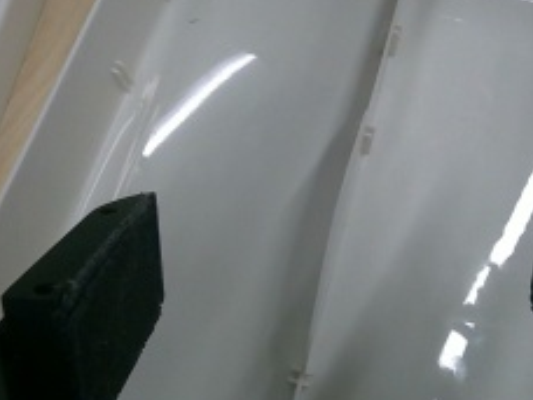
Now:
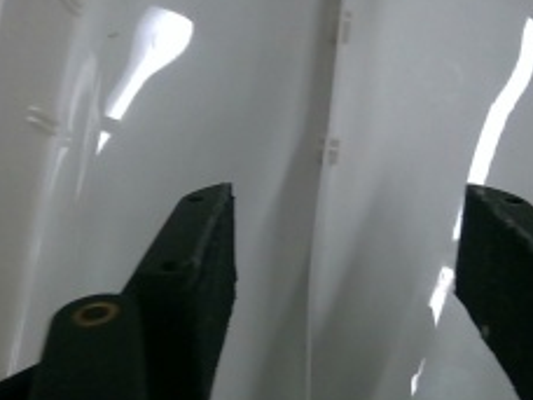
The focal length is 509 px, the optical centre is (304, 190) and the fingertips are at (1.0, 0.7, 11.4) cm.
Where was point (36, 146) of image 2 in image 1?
[111, 100]
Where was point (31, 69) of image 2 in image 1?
[124, 31]
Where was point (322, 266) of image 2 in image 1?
[337, 264]
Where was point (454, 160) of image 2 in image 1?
[475, 174]
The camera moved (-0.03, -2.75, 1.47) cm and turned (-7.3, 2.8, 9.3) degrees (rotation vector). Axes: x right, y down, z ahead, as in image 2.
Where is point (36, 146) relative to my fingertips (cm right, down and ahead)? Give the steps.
Same point in image 1: (111, 100)
Lens distortion: small
With the camera's turn undone = (111, 100) rotated by (7.3, -2.8, -9.3) degrees = (58, 65)
Shift in y = 65 - 146 = -81 px
Pixels from centre = 65 - 190 = -125 px
Depth = (focal length * move down - pixels from centre * move ahead) / shift = (509 * (-2.75) - (-125) * 1.47) / (-81) = (-1399.75 - (-183.75)) / (-81) = -1216 / (-81) = 15.0 cm
Right of the camera = (x - centre x) * depth / focal length = (36 - 304) * 15.0 / 509 = -7.9 cm
Down from the camera = (y - centre y) * depth / focal length = (146 - 190) * 15.0 / 509 = -1.3 cm
Offset = (right, down, depth) - fingertips = (-7.9, -1.3, 15.0) - (1.0, 0.7, 11.4) = (-8.9, -2.0, 3.6) cm
Between the fingers? no
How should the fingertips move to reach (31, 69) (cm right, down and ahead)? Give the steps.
Same point in image 1: (124, 31)
Lens distortion: small
With the camera's turn undone = (124, 31) rotated by (7.3, -2.8, -9.3) degrees = (56, -11)
Shift in y = -11 - 69 = -80 px
Pixels from centre = -11 - 190 = -201 px
Depth = (focal length * move down - pixels from centre * move ahead) / shift = (509 * (-2.75) - (-201) * 1.47) / (-80) = (-1399.75 - (-295.47)) / (-80) = -1104.28 / (-80) = 13.8 cm
Right of the camera = (x - centre x) * depth / focal length = (31 - 304) * 13.8 / 509 = -7.4 cm
Down from the camera = (y - centre y) * depth / focal length = (69 - 190) * 13.8 / 509 = -3.3 cm
Offset = (right, down, depth) - fingertips = (-7.4, -3.3, 13.8) - (1.0, 0.7, 11.4) = (-8.4, -4.0, 2.4) cm
Between the fingers? no
